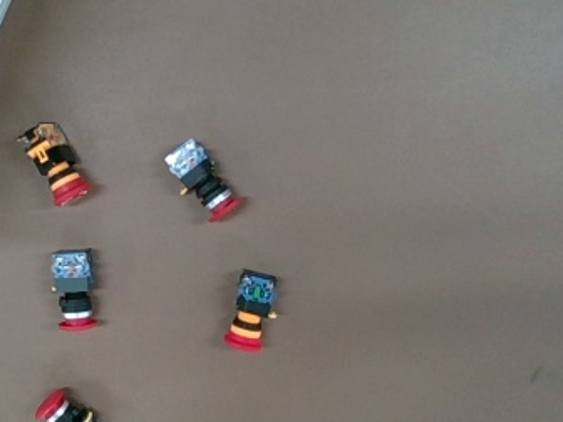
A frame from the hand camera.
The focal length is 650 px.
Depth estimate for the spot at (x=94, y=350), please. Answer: 64.6 cm or so.
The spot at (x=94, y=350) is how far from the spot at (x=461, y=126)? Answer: Looks like 42.8 cm.
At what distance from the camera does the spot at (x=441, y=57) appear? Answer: Somewhere near 64.8 cm.
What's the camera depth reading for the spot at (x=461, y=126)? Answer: The camera is 65.7 cm from the spot at (x=461, y=126).
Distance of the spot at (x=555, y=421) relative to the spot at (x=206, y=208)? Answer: They're about 42.9 cm apart.
